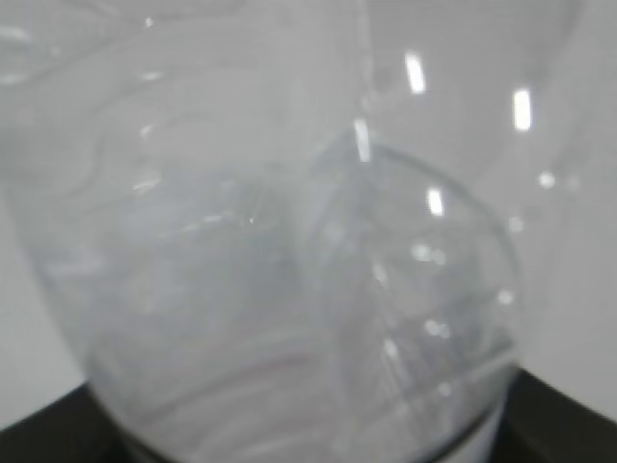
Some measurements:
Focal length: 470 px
Input: the depth at the spot at pixel (35, 372)? (Unit: cm)
Output: The camera sees the spot at pixel (35, 372) at a depth of 35.1 centimeters.
Input: Tell me the distance from the viewpoint to the spot at pixel (26, 380). (Unit: cm)
Output: Along the camera's viewing axis, the spot at pixel (26, 380) is 34.4 centimeters out.
Input: The spot at pixel (43, 364) is how far from the camera? (Unit: cm)
Output: Along the camera's viewing axis, the spot at pixel (43, 364) is 35.7 centimeters out.
Input: Where along the depth axis is the spot at pixel (31, 367), counting from the camera? (Unit: cm)
Output: The spot at pixel (31, 367) is at a depth of 34.7 centimeters.
Input: So is the spot at pixel (11, 380) further from the camera than 15 centimeters, would you say?
Output: Yep
